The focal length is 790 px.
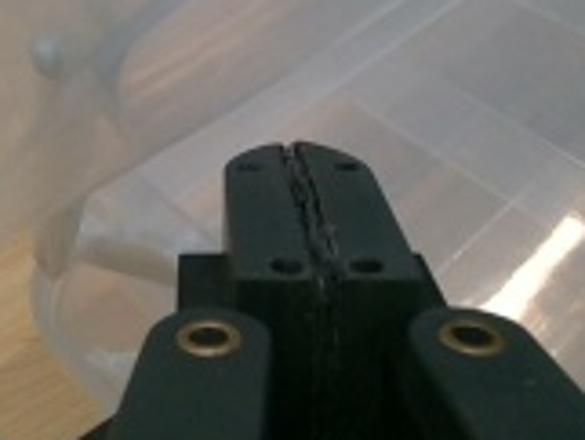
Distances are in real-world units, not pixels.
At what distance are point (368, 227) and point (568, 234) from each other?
0.275 meters

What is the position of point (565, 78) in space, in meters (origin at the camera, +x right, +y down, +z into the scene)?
(0.132, -0.070, 0.399)

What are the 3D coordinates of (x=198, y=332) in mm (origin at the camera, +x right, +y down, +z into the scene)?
(-9, 11, 76)

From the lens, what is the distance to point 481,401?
6.7 centimetres

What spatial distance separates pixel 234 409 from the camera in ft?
0.213

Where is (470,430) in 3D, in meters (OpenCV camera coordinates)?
(0.013, 0.016, 0.064)

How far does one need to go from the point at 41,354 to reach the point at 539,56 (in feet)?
0.917

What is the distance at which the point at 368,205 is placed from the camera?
0.324ft

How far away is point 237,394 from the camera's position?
0.067 metres

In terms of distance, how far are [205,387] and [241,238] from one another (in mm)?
26

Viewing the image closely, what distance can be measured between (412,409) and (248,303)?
19 millimetres

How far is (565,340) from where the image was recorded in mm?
316

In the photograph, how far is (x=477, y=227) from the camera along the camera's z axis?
346mm

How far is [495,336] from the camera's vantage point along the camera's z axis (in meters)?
0.076

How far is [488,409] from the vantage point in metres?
0.066

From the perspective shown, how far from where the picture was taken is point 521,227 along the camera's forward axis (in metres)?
0.347
